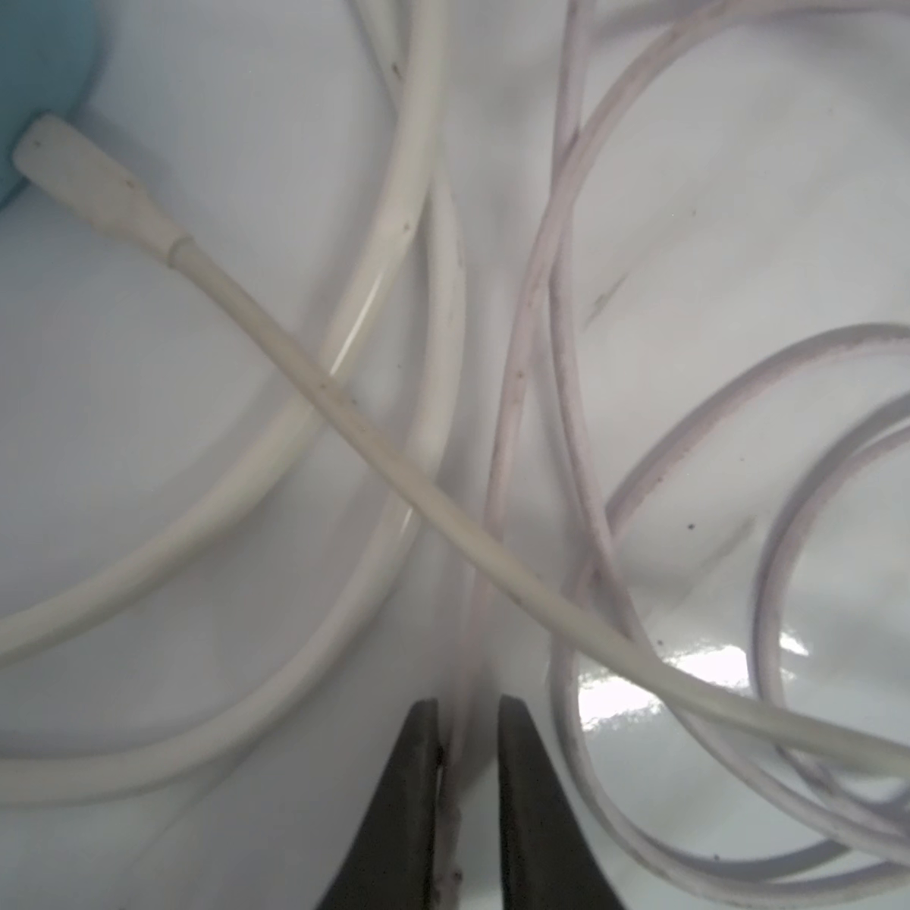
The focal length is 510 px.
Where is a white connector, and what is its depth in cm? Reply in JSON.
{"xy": [62, 162], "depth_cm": 8.6}
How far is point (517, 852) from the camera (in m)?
0.068
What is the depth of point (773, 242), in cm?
9.9
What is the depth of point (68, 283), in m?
0.088
